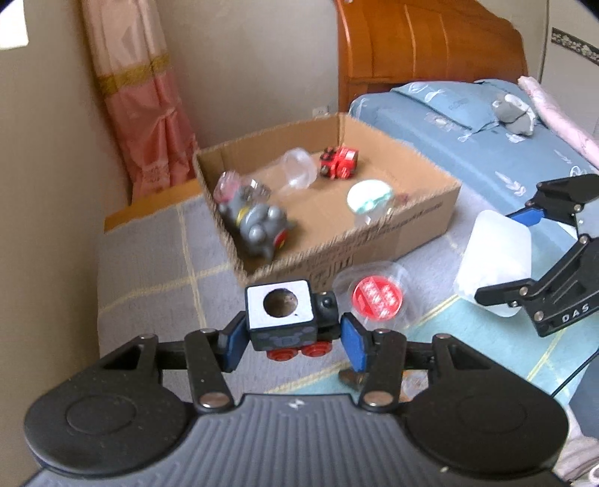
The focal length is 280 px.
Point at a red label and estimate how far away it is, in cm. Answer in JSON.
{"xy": [377, 298], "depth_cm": 22.7}
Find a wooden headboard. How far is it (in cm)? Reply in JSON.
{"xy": [392, 43], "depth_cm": 91.7}
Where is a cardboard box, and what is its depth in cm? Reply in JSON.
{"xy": [325, 244], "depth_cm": 21.7}
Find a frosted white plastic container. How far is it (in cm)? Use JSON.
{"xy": [498, 256], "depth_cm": 17.4}
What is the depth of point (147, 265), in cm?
31.2
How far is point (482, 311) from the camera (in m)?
0.247
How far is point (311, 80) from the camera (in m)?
1.110
